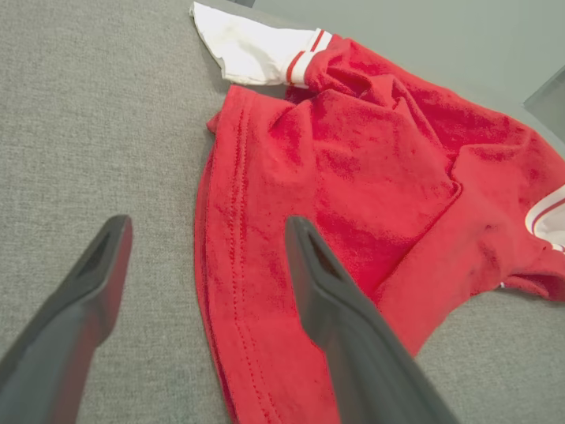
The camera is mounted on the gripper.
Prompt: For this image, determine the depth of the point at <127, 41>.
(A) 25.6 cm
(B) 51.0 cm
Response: (A)

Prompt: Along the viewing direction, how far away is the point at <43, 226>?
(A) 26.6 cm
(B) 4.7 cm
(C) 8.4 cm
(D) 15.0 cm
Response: (D)

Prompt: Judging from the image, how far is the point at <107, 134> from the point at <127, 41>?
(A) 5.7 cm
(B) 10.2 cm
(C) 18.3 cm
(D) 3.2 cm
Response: (B)

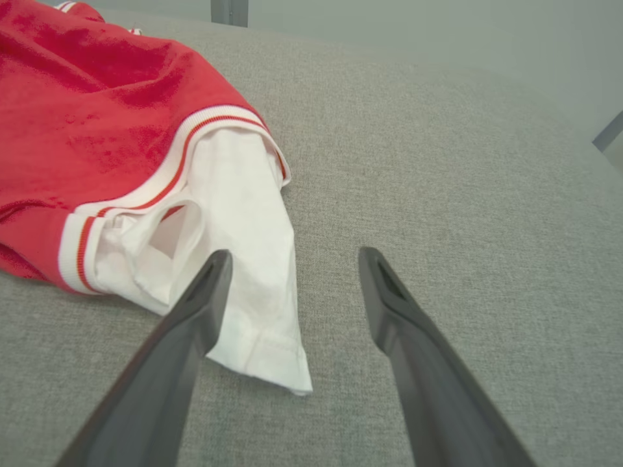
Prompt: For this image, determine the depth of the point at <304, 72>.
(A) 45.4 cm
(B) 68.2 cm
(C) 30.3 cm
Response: (C)

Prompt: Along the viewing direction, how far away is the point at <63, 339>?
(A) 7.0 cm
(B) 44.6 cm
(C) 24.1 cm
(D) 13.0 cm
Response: (D)

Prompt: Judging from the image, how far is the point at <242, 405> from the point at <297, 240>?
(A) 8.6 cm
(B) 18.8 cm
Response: (A)

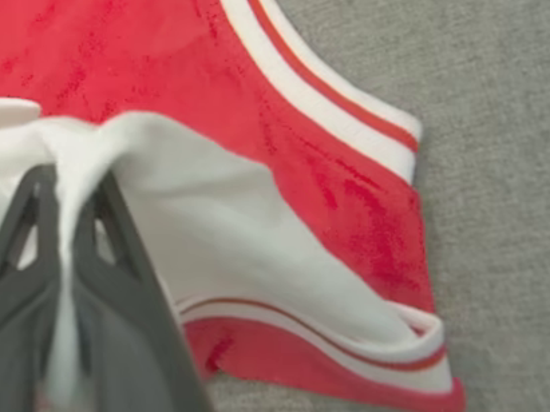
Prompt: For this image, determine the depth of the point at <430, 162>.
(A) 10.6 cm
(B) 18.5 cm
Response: (B)

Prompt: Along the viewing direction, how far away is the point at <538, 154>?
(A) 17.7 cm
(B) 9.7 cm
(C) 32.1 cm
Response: (A)

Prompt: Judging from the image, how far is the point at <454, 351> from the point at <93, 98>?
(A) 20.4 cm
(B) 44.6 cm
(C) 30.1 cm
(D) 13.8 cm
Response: (D)

